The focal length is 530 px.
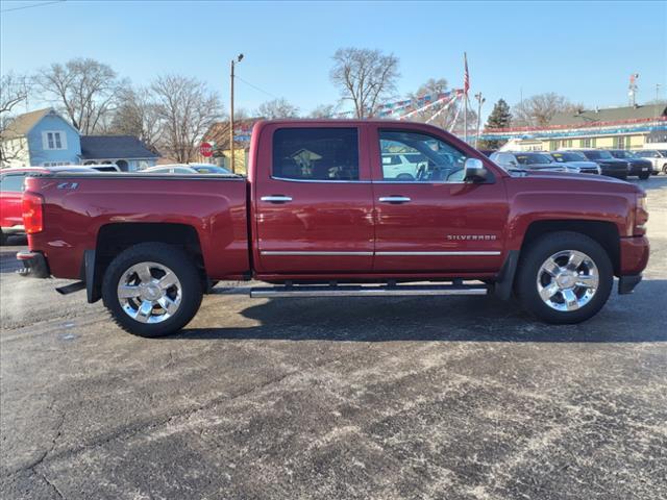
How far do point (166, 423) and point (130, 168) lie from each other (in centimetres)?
5873

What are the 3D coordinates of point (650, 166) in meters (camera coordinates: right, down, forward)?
(18.53, -4.90, 30.78)

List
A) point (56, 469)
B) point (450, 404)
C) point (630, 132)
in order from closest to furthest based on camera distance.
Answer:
point (56, 469) < point (450, 404) < point (630, 132)

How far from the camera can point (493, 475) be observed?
2717 millimetres

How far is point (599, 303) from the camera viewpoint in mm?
5023

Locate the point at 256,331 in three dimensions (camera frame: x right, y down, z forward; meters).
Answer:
(-0.75, 0.80, 5.16)

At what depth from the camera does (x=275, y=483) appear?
2707mm

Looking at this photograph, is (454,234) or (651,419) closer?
(651,419)

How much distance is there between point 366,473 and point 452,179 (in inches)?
117

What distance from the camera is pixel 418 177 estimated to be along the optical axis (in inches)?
195

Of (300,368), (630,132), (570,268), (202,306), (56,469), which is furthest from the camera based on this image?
(630,132)

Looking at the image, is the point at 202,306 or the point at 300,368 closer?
the point at 300,368

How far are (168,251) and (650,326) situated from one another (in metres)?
4.65

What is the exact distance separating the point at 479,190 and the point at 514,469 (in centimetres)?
274

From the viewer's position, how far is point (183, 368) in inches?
169

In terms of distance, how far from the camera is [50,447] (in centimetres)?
314

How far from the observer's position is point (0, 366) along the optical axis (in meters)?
4.48

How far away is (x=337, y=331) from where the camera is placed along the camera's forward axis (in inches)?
200

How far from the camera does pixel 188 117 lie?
59.9m

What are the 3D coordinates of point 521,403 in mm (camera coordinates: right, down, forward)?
(1241, 1014, 3477)

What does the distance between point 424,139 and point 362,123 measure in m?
0.61

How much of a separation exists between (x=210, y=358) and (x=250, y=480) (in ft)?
6.11
